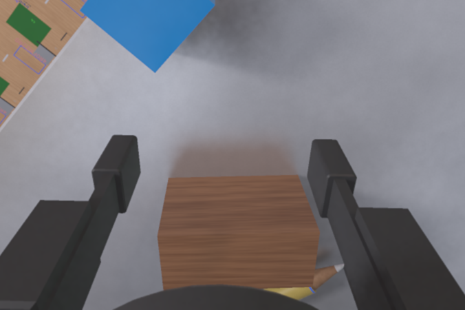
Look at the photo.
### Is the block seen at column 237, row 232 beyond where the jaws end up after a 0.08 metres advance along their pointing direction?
no

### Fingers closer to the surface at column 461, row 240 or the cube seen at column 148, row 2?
the cube seen at column 148, row 2

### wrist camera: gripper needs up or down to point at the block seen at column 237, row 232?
down

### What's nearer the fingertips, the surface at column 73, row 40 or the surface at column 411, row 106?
the surface at column 73, row 40

